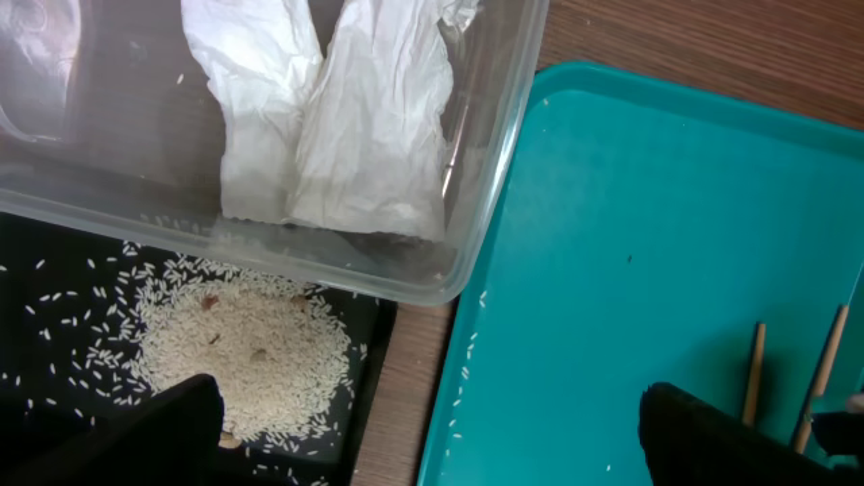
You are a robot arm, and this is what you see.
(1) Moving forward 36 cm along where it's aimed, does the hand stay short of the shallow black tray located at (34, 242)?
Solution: no
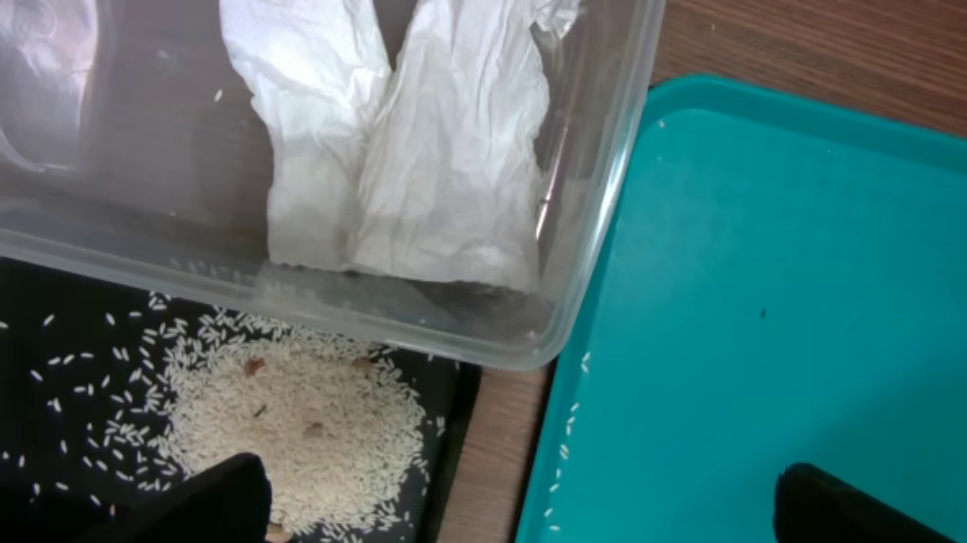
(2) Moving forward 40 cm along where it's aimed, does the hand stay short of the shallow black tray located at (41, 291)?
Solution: no
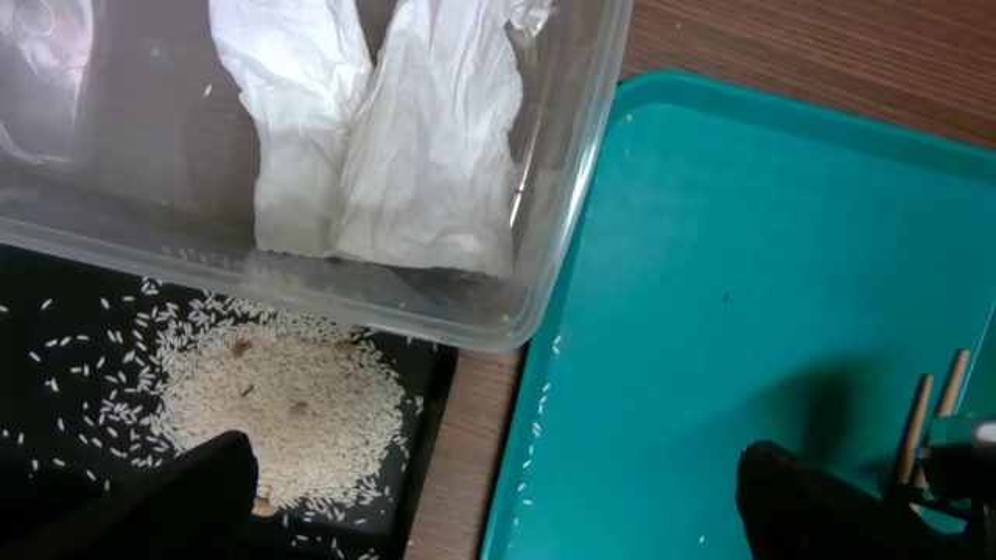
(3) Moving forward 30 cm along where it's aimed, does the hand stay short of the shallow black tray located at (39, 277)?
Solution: no
